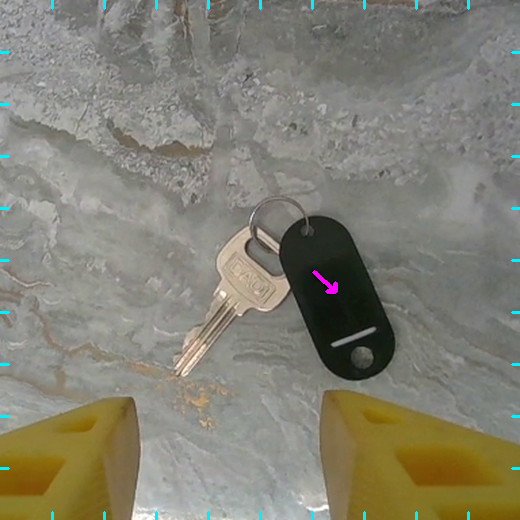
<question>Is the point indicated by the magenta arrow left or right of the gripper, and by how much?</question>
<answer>Measured sideways from the fingers, the position of the point indicated by the magenta arrow is 3.1 cm right.</answer>
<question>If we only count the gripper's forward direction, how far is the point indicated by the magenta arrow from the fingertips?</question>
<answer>Along the gripper's pointing direction, the point indicated by the magenta arrow lies ahead of the fingertips by 6.0 cm.</answer>
